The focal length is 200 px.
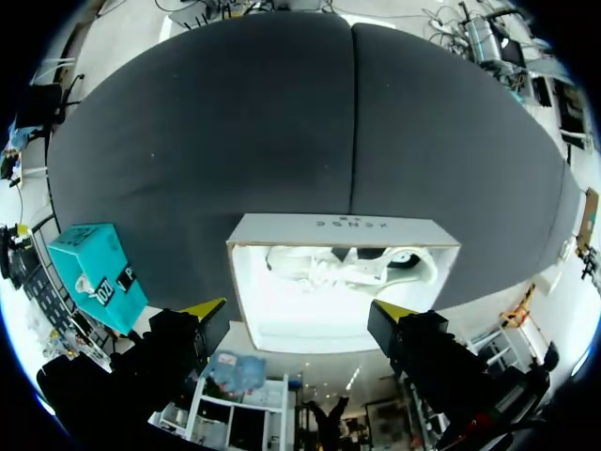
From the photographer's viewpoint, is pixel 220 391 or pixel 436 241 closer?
pixel 436 241

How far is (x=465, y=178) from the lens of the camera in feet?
0.994

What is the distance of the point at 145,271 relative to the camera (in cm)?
41.9

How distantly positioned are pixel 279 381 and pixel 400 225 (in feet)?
8.802

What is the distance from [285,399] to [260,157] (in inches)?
107.27

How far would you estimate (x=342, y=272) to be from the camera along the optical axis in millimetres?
282

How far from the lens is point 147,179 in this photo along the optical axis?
12.27 inches

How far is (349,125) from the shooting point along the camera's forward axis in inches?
10.95

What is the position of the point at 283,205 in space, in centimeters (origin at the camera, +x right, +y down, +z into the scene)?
(-3.1, -4.4, 33.9)

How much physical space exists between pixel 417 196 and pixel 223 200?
360 millimetres

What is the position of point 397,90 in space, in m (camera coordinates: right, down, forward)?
(0.164, -0.237, 0.244)

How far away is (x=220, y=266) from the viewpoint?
400 mm

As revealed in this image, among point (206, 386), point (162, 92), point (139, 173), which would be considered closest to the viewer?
point (162, 92)

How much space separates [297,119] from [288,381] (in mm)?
3021

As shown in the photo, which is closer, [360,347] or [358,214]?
[358,214]

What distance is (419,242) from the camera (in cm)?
26.0

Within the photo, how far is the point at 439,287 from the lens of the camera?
1.001ft

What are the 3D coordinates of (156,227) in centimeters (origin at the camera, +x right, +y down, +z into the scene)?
(-32.5, -0.7, 36.0)

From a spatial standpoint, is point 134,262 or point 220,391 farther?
point 220,391

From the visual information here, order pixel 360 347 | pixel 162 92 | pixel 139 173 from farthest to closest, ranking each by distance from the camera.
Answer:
1. pixel 360 347
2. pixel 139 173
3. pixel 162 92

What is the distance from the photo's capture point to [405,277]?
11.49 inches

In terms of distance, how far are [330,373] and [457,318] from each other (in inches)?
74.01

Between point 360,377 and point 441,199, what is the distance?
10.111 ft
